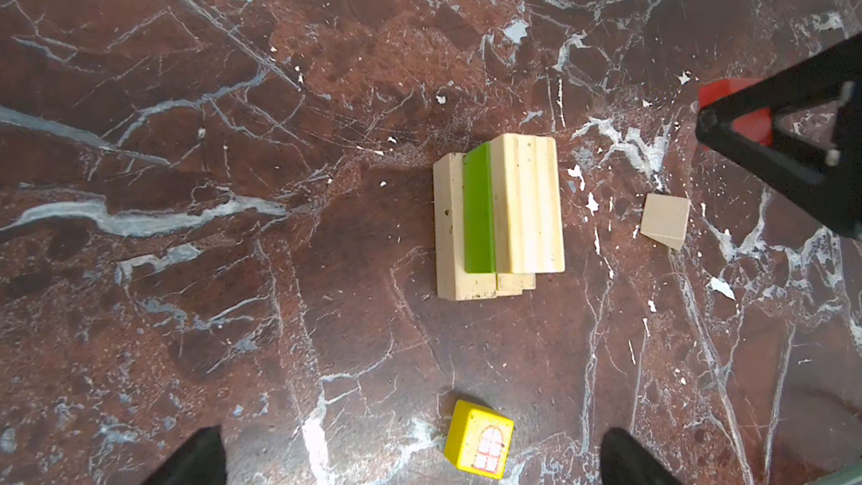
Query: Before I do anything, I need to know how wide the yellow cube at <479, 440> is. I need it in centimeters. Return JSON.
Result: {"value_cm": 3.4}
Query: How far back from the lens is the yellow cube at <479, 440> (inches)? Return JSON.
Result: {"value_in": 9.1}
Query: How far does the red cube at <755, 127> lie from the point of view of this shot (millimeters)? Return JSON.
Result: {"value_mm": 205}
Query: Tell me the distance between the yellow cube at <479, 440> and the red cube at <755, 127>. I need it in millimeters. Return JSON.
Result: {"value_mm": 201}
